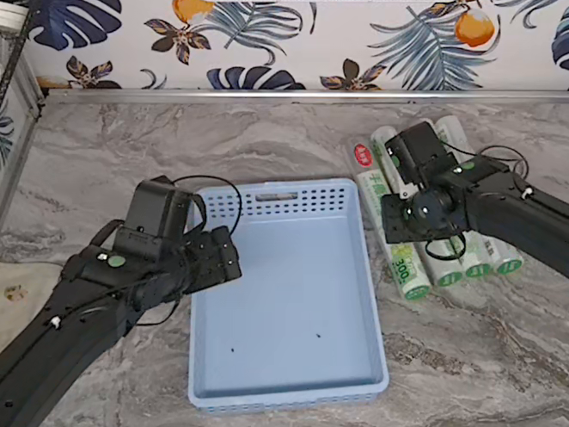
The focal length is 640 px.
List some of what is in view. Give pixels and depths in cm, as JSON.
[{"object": "white bowl in basket", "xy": [7, 15], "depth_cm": 82.6}]
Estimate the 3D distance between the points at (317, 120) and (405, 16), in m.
0.246
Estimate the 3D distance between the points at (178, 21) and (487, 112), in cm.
60.3
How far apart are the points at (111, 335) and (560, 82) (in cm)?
103.6
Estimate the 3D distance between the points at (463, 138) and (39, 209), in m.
0.736
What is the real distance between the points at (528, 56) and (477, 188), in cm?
64.1
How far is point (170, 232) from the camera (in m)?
0.676
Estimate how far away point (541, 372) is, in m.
0.904
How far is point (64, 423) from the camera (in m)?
0.858
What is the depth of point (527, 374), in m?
0.903
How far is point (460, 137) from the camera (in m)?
1.126
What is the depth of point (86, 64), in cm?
125.0
